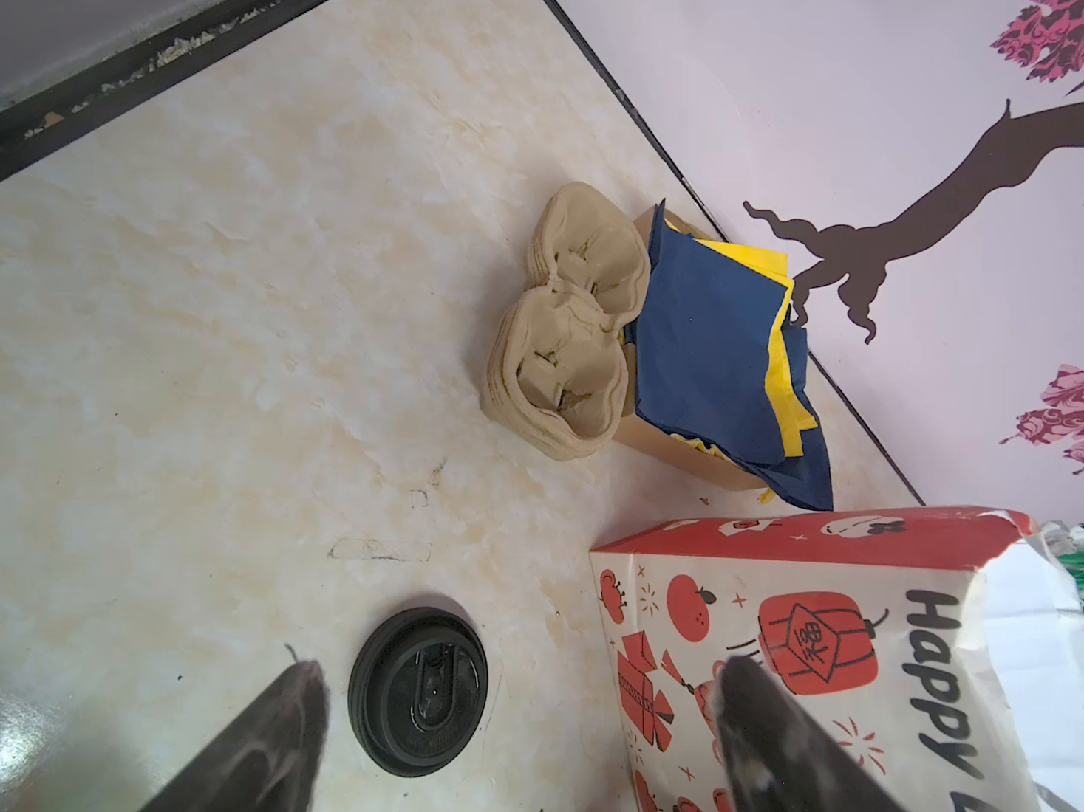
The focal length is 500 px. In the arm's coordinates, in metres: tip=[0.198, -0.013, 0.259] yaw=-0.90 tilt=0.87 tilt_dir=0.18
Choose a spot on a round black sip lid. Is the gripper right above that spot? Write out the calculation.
Round black sip lid: at (423, 672)
Going straight down, the gripper lands at: (312, 603)
Gap right in the picture ~ 0.064 m
Gap up in the picture ~ -0.038 m
Picture right, in the arm's axes = (cos(yaw), sin(yaw)) = (cos(-0.90), sin(-0.90)) = (0.622, -0.783)
Picture up, in the arm's axes = (-sin(yaw), cos(yaw)) = (0.783, 0.622)
Move = gap right * picture right + gap up * picture up = 0.064 * (0.622, -0.783) + (-0.038) * (0.783, 0.622) = (0.010, -0.074) m
Goal = tip + move = (0.198, -0.013) + (0.010, -0.074) = (0.208, -0.087) m
Length of the move = sqrt(0.010**2 + (-0.074)**2) = 0.075 m
Lined up (within 0.02 m)? 0.075 >= 0.02, so no
